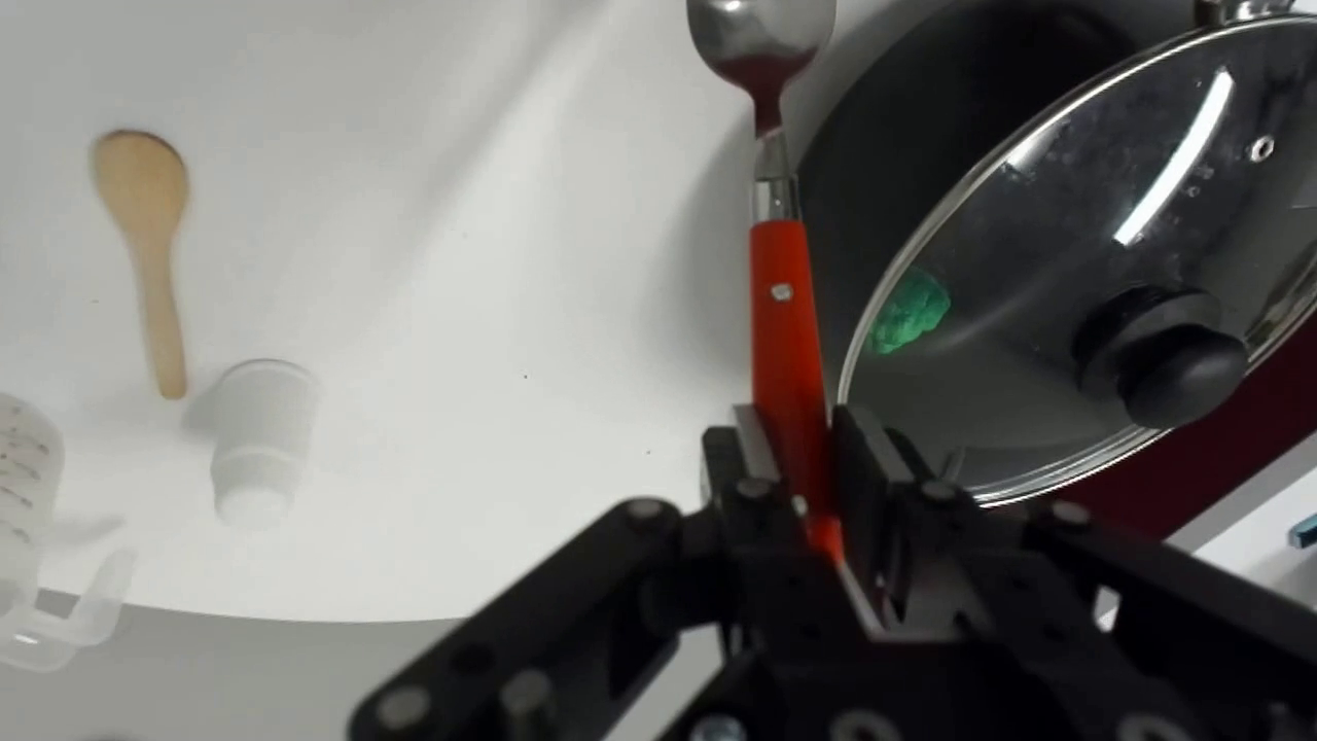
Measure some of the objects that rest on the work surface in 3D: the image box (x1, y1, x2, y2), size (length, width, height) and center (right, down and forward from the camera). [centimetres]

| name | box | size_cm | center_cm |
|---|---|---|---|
| white plastic cup | [211, 360, 320, 530] | [3.7, 3.2, 6.4] | [-17.0, 2.9, 32.4] |

